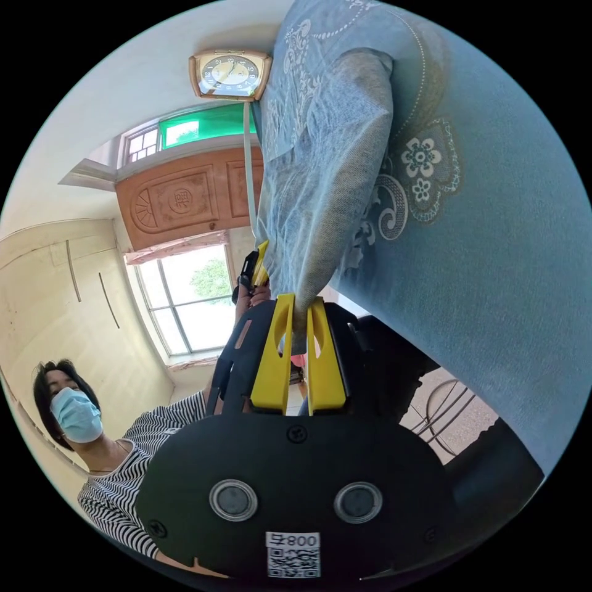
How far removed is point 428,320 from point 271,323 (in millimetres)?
144

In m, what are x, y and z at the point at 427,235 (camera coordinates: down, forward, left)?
(-0.056, 0.119, -0.115)

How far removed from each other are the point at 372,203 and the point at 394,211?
3.6 centimetres

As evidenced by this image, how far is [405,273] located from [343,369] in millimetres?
136

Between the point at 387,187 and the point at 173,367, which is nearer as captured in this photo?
the point at 387,187

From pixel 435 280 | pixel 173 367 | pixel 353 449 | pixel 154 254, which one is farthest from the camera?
pixel 173 367

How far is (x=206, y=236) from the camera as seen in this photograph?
265.8 centimetres

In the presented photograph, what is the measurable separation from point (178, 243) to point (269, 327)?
3382 millimetres

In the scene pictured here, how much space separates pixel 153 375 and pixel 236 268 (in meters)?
3.172

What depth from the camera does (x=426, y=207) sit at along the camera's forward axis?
112 mm

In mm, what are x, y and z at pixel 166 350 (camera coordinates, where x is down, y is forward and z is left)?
(1276, 3568, 3240)

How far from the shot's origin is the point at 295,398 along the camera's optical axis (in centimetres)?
360.0

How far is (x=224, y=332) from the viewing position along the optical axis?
3910 millimetres

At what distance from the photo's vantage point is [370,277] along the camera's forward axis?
0.683 feet

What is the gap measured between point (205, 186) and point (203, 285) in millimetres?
2125

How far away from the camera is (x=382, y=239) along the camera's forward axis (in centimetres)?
17.7

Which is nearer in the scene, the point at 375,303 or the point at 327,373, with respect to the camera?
the point at 327,373

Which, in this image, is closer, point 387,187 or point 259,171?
point 387,187

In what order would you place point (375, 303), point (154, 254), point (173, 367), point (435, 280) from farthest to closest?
point (173, 367) > point (154, 254) > point (375, 303) > point (435, 280)

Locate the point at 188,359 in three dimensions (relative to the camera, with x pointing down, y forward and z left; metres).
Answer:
(1.434, 3.603, 2.587)

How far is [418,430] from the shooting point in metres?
0.710

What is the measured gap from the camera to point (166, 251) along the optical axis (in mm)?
2590

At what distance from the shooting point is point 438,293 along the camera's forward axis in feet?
0.389
